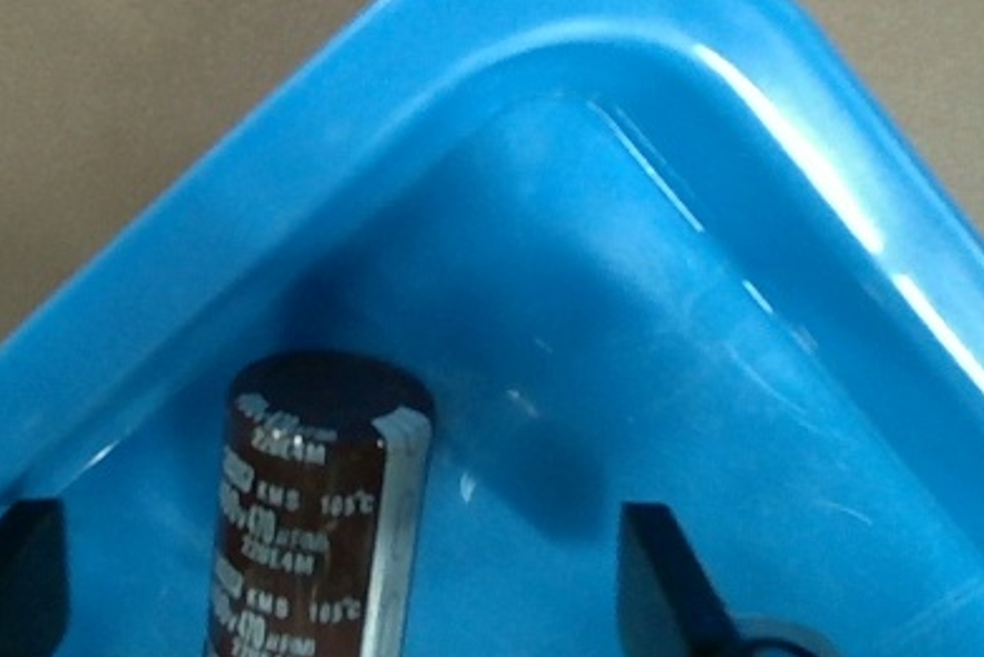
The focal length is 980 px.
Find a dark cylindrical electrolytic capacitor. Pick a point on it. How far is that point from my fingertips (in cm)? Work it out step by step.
Where the fingertips would meet: at (342, 558), depth ≈ 16.4 cm
Dark cylindrical electrolytic capacitor: at (330, 431), depth ≈ 12.8 cm
Forward = object depth - fingertip depth = 12.8 - 16.4 = -3.6 cm
Right of the fingertips ≈ 0.1 cm
Down from the fingertips ≈ -3.1 cm
Distance = sqrt(forward^2 + right^2 + down^2) = sqrt((-3.6)^2 + 0.1^2 + (-3.1)^2) = 4.8 cm
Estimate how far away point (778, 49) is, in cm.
11.1
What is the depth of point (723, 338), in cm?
15.3
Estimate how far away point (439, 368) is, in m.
0.154
